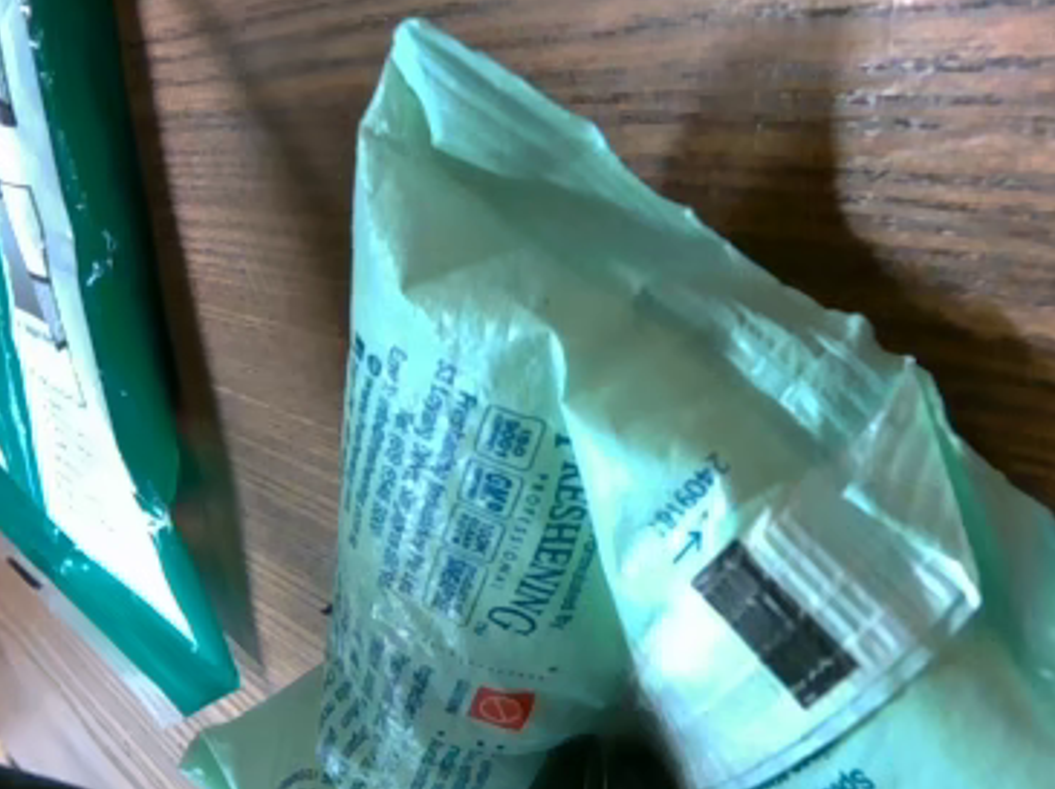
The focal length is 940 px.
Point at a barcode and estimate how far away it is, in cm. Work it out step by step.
Location: (799, 651)
Edges: (714, 558), (830, 687)
Size in the image = √((830 − 714)² + (687 − 558)²) = 173 px
True size ≈ 1.1 cm
Distance from the camera = focal length × true size / size in the image = 940 × 1.1 / 173 = 6.0 cm
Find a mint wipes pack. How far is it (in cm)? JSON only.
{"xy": [689, 544], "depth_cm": 6.2}
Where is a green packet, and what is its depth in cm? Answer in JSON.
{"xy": [53, 411], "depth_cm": 18.8}
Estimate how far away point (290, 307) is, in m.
0.133
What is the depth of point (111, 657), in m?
0.295
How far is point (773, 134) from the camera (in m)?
0.072
